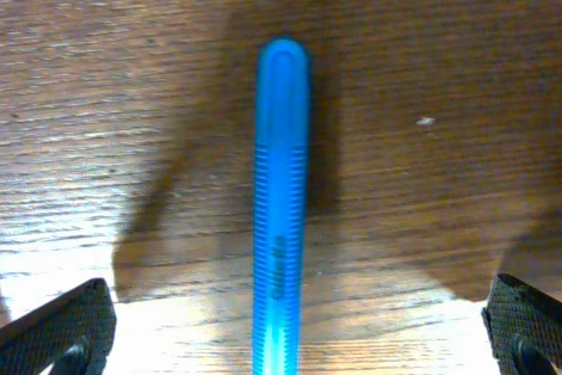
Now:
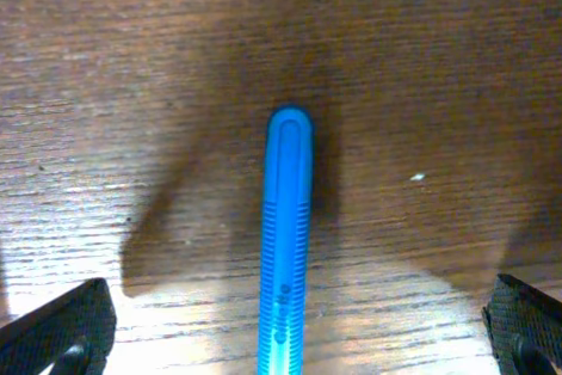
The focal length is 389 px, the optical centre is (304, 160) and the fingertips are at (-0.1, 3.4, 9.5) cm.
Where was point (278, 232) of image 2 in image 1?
[271, 178]
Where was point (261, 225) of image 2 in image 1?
[253, 174]
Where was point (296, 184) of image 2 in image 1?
[290, 124]
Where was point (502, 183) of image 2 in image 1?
[516, 128]
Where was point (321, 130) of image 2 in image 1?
[318, 69]
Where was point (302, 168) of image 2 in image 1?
[297, 106]
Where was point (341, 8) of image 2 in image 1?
out of view
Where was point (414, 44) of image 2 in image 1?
out of view
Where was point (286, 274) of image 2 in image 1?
[281, 224]
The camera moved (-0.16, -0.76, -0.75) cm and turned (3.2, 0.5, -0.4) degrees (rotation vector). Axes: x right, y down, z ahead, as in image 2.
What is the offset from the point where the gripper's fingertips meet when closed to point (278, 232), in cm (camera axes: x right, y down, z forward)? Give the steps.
Match in image 1: (271, 178)
Lens distortion: small
With the camera's turn undone = (271, 178) rotated by (-3.2, -0.5, 0.4) degrees = (267, 200)
Disparity in y = 200 - 232 = -32 px
Pixels from centre = 200 - 160 = 40 px
Depth = (focal length * move down - pixels from centre * move ahead) / disparity = (389 * (-0.76) - 40 * (-0.75)) / (-32) = (-295.64 - (-30)) / (-32) = -265.64 / (-32) = 8.3 cm
Right of the camera = (x - centre x) * depth / focal length = (278 - 304) * 8.3 / 389 = -0.6 cm
Down from the camera = (y - centre y) * depth / focal length = (232 - 160) * 8.3 / 389 = 1.5 cm
Offset = (right, down, depth) - fingertips = (-0.6, 1.5, 8.3) - (-0.1, 3.4, 9.5) = (-0.5, -1.9, -1.2) cm
If I closed now, would that point be between the fingertips? no
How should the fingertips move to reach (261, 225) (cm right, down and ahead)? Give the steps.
Match in image 1: (253, 174)
Lens distortion: small
With the camera's turn undone = (253, 174) rotated by (-3.2, -0.5, 0.4) degrees = (249, 195)
Disparity in y = 195 - 225 = -30 px
Pixels from centre = 195 - 160 = 35 px
Depth = (focal length * move down - pixels from centre * move ahead) / disparity = (389 * (-0.76) - 35 * (-0.75)) / (-30) = (-295.64 - (-26.25)) / (-30) = -269.39 / (-30) = 9.0 cm
Right of the camera = (x - centre x) * depth / focal length = (261 - 304) * 9.0 / 389 = -1.0 cm
Down from the camera = (y - centre y) * depth / focal length = (225 - 160) * 9.0 / 389 = 1.5 cm
Offset = (right, down, depth) - fingertips = (-1.0, 1.5, 9.0) - (-0.1, 3.4, 9.5) = (-0.9, -1.9, -0.5) cm
If I closed now, would that point be between the fingertips? no
